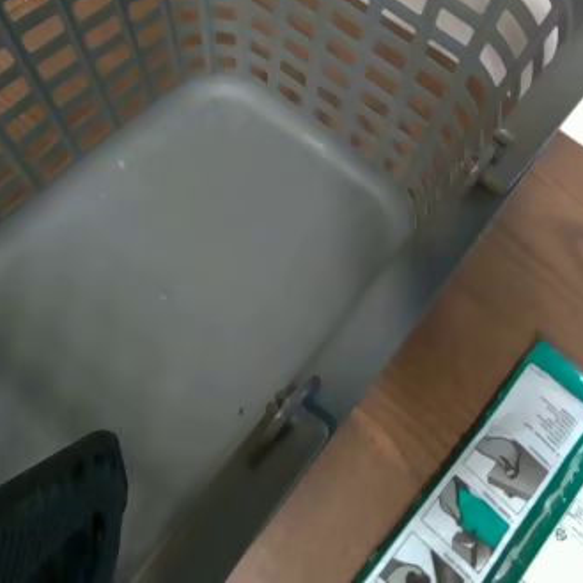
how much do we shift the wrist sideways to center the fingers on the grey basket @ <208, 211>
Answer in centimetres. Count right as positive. -12.9
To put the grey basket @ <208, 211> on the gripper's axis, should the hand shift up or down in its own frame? down
